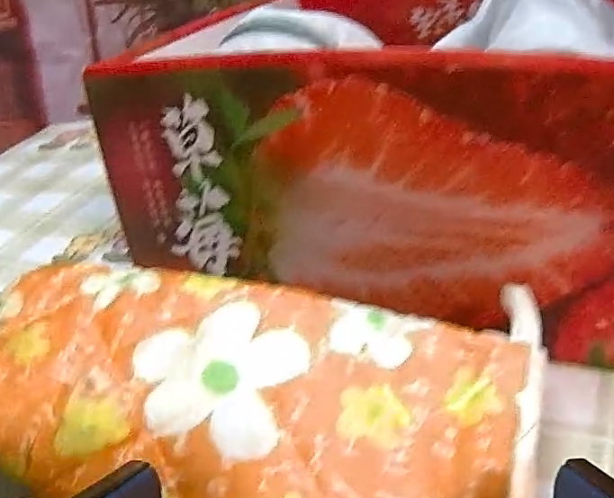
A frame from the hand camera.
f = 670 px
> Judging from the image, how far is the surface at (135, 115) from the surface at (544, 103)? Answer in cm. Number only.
18.8
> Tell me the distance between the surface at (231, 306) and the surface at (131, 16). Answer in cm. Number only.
72.8
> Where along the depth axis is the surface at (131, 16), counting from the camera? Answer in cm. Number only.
83.2
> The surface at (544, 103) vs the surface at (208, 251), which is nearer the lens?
surface at (544, 103)
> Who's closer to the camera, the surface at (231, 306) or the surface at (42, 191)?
surface at (231, 306)
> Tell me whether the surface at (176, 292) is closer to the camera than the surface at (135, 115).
yes
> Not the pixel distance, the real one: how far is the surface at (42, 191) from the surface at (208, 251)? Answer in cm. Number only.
24.4
